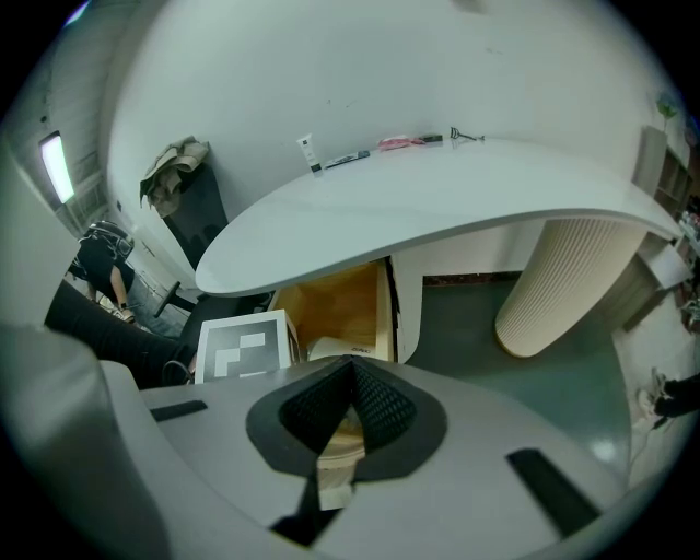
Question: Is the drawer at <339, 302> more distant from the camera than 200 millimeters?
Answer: yes

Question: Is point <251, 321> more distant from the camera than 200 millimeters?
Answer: no

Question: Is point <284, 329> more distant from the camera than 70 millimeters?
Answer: yes

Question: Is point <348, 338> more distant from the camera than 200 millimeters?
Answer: yes

